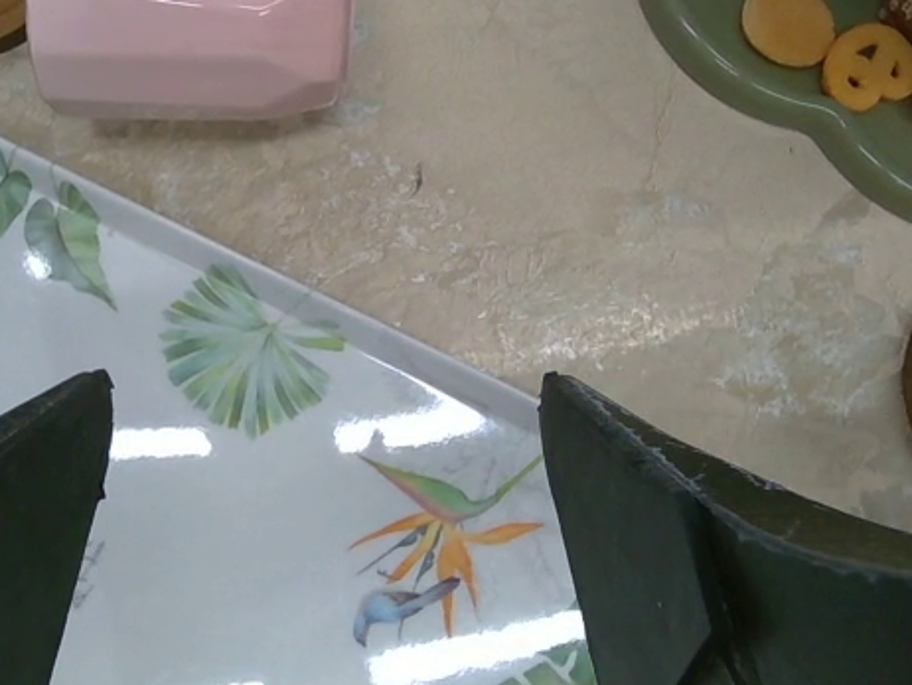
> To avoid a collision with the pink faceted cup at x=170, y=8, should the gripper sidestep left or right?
Right
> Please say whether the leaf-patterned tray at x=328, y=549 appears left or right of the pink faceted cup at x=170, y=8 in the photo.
Right
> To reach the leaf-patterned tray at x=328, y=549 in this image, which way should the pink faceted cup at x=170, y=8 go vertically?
Down
